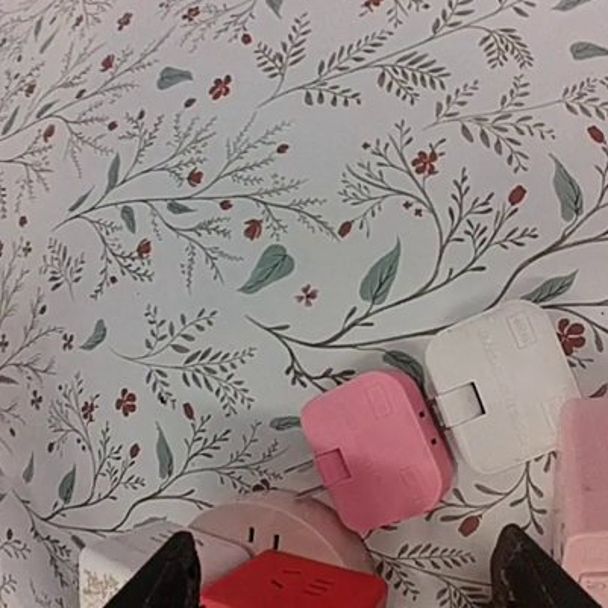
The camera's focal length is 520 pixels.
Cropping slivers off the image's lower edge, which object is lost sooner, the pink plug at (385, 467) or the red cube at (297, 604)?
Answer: The red cube
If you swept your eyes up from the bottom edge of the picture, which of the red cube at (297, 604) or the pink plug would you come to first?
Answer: The red cube
